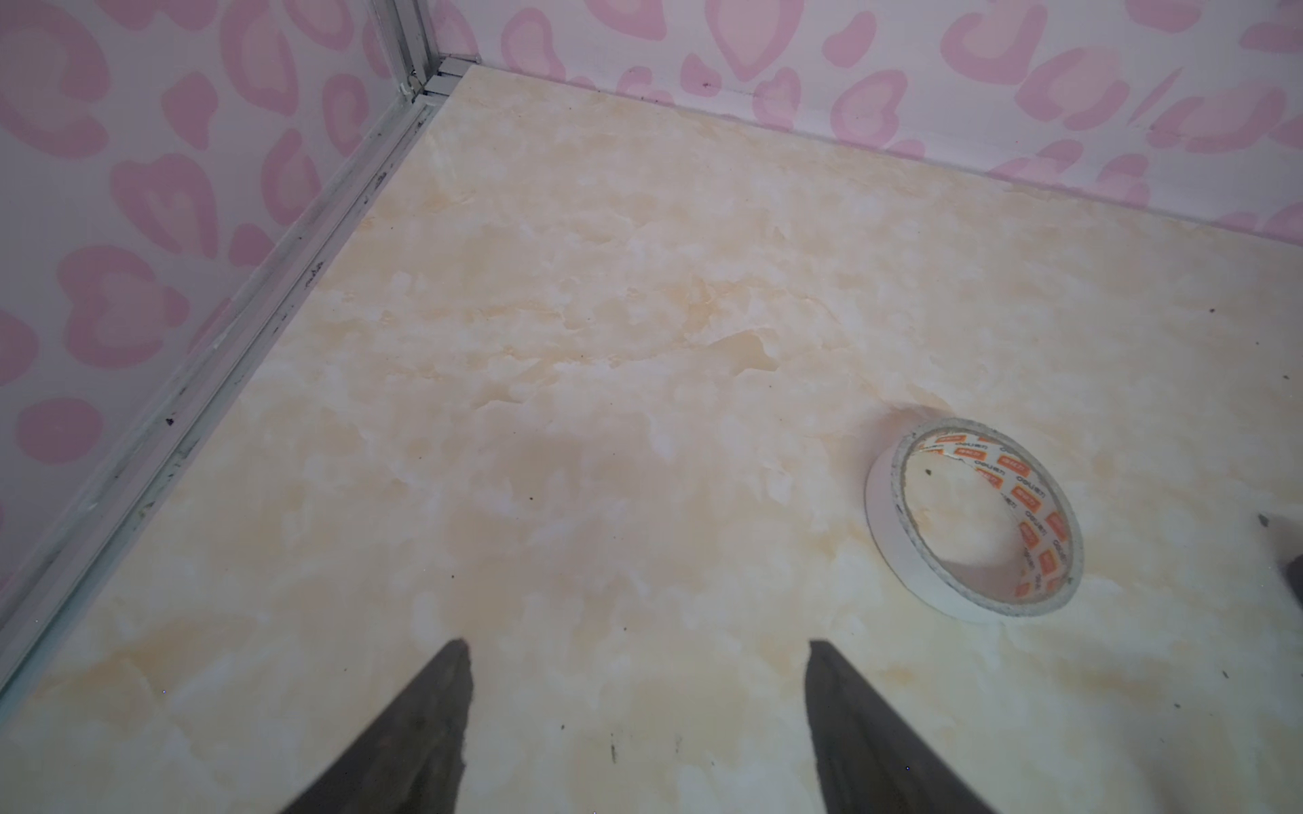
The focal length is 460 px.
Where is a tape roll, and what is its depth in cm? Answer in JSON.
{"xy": [961, 439], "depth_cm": 24.3}
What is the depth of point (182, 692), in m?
0.183
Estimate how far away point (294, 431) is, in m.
0.237
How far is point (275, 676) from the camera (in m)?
0.189
